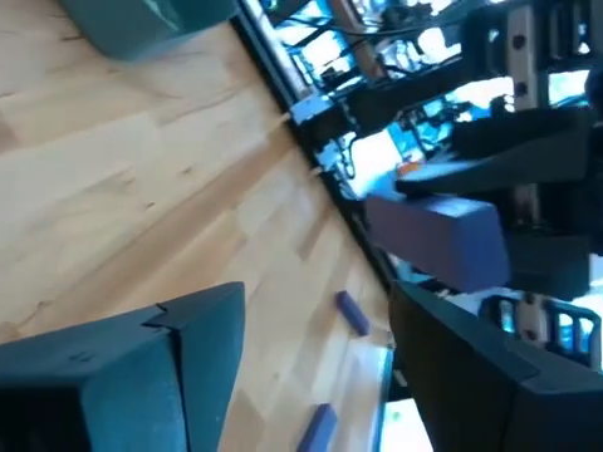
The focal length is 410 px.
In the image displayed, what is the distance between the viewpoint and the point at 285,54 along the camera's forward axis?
842 mm

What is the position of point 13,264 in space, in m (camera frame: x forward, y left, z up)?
(0.242, 0.180, -0.024)

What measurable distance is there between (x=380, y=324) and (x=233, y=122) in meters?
0.425

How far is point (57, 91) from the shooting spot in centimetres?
32.0

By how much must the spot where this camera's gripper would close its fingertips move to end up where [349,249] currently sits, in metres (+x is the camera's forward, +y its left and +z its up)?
(0.622, -0.080, -0.021)

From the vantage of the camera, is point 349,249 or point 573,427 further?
point 349,249

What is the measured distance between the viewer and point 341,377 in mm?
534

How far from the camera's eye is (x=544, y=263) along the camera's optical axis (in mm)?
181

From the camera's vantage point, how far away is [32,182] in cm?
27.2

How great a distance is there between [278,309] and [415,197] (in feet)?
1.093

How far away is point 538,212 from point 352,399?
16.35 inches

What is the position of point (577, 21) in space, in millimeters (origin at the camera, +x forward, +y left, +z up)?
(183, -120, 89)

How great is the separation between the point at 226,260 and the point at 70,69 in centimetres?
22.6

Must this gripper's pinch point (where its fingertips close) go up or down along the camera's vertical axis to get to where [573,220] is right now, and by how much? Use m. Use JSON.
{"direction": "up", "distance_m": 0.023}

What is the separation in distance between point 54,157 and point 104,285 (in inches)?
4.09

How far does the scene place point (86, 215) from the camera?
30.0 centimetres

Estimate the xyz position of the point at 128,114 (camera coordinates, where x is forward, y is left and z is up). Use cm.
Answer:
(38.0, 16.5, 10.6)

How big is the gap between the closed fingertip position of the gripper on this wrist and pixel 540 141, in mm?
121

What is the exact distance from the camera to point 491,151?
18.7cm

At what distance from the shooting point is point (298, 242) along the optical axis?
57.5 cm

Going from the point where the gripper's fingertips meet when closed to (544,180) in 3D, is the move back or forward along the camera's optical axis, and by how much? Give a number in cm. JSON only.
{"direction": "forward", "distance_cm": 6.0}

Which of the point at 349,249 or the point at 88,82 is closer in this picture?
the point at 88,82

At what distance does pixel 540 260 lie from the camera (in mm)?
181

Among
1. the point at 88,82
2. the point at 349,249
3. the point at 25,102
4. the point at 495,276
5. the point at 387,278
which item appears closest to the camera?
the point at 495,276

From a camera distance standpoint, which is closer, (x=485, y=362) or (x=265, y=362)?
(x=485, y=362)

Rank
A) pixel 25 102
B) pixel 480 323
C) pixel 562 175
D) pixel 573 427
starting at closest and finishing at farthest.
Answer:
pixel 573 427 < pixel 480 323 < pixel 562 175 < pixel 25 102

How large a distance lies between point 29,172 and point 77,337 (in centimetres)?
26.7
